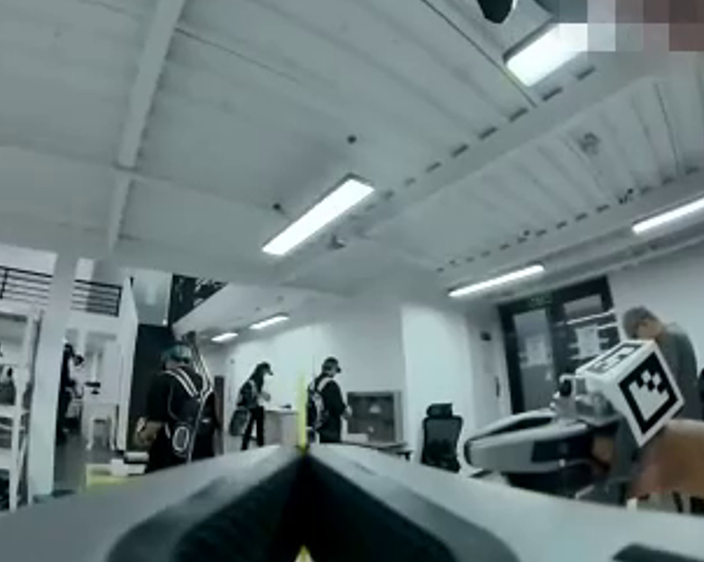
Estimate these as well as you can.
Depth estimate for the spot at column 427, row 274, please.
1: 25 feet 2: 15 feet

2: 15 feet

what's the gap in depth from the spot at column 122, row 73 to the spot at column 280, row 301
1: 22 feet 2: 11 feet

2: 11 feet

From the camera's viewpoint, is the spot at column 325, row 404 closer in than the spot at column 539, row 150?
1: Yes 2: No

2: No

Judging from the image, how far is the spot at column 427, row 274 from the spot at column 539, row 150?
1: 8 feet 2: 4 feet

1: 8 feet

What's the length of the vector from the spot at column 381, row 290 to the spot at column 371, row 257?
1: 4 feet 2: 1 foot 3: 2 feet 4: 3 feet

3: 2 feet

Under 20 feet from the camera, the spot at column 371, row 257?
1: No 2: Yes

2: Yes

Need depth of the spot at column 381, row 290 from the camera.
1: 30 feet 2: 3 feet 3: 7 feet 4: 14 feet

4: 14 feet

